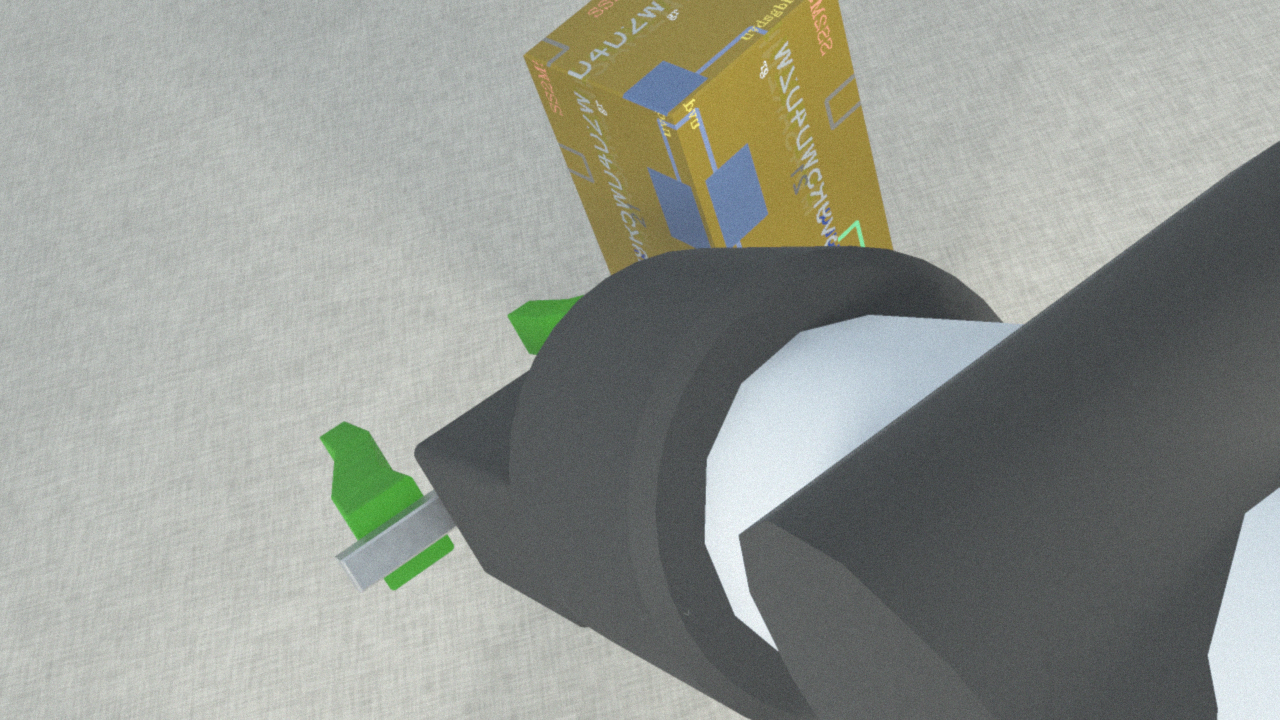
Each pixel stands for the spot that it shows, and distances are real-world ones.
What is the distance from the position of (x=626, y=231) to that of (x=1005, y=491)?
15.36 inches

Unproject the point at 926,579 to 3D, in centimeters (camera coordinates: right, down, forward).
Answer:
(2.5, 1.9, 14.1)

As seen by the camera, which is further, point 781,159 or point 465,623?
point 465,623

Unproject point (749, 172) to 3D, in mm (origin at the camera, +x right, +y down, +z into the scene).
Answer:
(34, -57, 487)

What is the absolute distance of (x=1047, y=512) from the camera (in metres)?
0.142

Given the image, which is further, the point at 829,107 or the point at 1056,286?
the point at 1056,286

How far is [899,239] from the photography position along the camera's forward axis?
0.666 meters

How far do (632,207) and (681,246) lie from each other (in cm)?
2.1

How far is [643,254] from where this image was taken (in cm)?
53.2

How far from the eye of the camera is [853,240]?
1.768ft

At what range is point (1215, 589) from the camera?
0.448 feet

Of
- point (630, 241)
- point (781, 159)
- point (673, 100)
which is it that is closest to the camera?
point (673, 100)

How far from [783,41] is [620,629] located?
26.9 centimetres

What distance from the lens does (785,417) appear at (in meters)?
0.211

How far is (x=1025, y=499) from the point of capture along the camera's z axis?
0.144 m

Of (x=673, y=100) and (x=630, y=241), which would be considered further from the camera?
(x=630, y=241)

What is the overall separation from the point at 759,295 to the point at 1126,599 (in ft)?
0.323

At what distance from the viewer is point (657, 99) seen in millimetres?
461

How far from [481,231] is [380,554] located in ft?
1.425

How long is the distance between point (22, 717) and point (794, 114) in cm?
38.2

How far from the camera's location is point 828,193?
20.42 inches

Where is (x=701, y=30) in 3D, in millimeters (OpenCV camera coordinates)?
(18, -99, 478)

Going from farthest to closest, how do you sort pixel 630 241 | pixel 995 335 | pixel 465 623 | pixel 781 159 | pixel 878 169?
pixel 878 169
pixel 465 623
pixel 630 241
pixel 781 159
pixel 995 335
